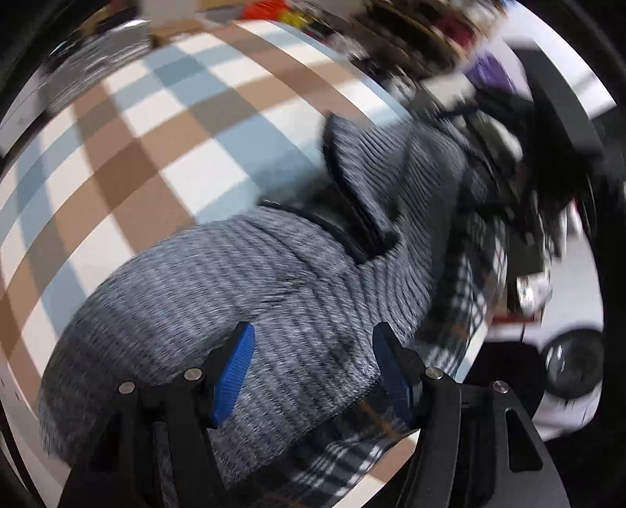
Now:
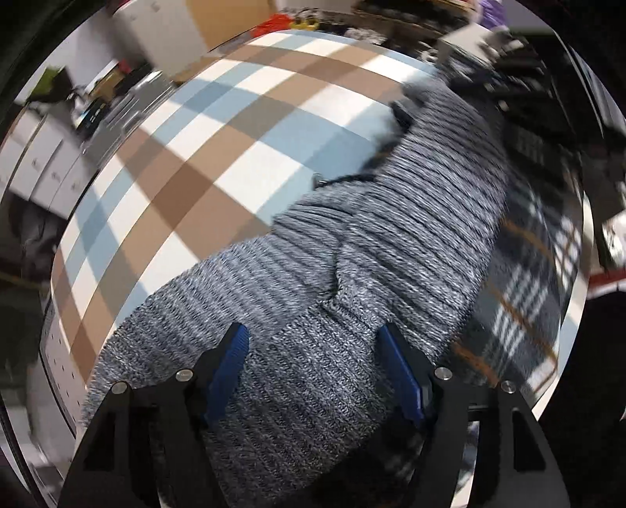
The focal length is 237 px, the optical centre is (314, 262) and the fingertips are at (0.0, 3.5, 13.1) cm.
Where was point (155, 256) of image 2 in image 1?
[89, 235]
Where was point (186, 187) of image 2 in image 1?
[130, 168]
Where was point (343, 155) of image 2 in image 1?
[289, 179]
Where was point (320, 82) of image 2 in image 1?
[290, 92]
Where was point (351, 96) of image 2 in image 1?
[314, 116]
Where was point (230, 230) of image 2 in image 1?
[168, 227]
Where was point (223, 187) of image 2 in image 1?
[167, 179]
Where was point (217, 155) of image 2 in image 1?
[169, 142]
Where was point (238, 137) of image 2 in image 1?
[194, 128]
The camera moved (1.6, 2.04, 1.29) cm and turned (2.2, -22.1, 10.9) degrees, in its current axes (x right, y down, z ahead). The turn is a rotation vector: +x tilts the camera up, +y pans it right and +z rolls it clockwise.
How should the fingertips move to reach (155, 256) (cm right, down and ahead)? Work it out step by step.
Same point in image 1: (89, 235)
Lens distortion: too large to triangulate
Depth by eye ≈ 18.0 cm
Right of the camera ≈ -14.6 cm
Down from the camera ≈ -0.6 cm
From the fingertips = (right, down, depth) - fingertips = (-14.6, -0.6, 18.0) - (0.0, 3.5, 13.1) = (-14.6, -4.1, 4.9) cm
Would the fingertips close on that exact spot? no
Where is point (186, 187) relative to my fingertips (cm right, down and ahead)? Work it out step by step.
Same point in image 1: (130, 168)
Lens distortion: too large to triangulate
Depth by eye ≈ 19.2 cm
Right of the camera ≈ -12.2 cm
Down from the camera ≈ -7.1 cm
From the fingertips = (right, down, depth) - fingertips = (-12.2, -7.1, 19.2) - (0.0, 3.5, 13.1) = (-12.2, -10.6, 6.1) cm
Would the fingertips close on that exact spot? no
